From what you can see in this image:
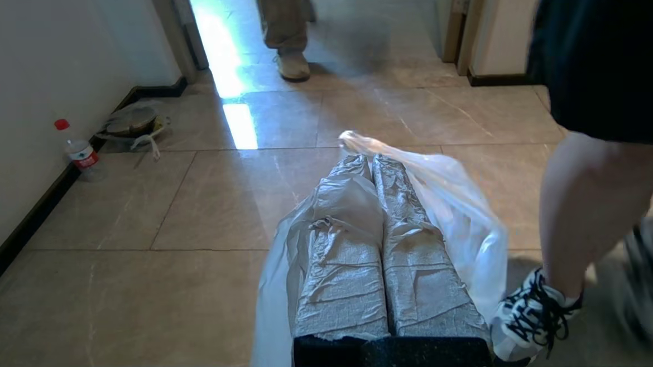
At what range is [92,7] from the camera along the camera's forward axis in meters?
1.28

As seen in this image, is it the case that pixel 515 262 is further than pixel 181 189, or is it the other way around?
pixel 181 189

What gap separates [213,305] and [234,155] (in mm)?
542

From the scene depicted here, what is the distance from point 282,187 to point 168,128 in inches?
22.68

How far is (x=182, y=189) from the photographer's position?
3.685 ft

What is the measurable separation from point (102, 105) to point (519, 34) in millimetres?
1528

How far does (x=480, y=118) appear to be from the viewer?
1264 mm

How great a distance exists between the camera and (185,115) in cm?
142.7

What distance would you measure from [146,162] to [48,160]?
26.3cm

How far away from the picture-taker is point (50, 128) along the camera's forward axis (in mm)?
1115

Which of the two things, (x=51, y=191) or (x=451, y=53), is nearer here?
(x=51, y=191)

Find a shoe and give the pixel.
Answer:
(532, 314)

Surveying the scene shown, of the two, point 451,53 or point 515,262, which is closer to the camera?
point 515,262

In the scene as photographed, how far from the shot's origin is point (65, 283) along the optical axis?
35.82 inches

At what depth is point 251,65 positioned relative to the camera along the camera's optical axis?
1.69m

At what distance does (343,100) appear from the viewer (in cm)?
141.6

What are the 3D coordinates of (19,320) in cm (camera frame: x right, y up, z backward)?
(-70.6, -31.6, -84.6)

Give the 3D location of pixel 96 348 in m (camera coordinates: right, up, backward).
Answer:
(-0.494, -0.355, -0.782)
